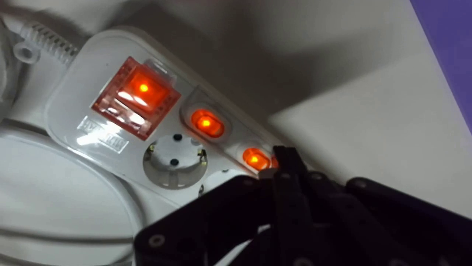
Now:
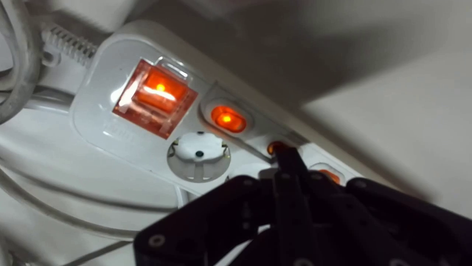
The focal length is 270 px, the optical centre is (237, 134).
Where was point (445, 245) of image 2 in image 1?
on the gripper
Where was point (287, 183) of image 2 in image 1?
on the gripper
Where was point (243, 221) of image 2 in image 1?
on the gripper
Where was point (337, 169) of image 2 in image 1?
hidden
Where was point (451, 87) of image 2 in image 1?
[363, 117]
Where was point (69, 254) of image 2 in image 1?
out of view
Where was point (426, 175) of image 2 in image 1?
hidden
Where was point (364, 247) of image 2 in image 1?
on the gripper
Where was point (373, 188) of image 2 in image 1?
on the gripper
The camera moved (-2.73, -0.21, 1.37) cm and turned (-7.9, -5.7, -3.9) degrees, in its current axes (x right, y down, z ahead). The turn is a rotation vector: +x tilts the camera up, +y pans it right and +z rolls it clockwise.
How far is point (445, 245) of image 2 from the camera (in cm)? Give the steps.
In image 1: it moves with the camera, so can't triangulate
Depth by eye ≈ 9.4 cm
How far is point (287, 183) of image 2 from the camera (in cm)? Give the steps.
In image 1: it moves with the camera, so can't triangulate
Depth by eye ≈ 11.9 cm
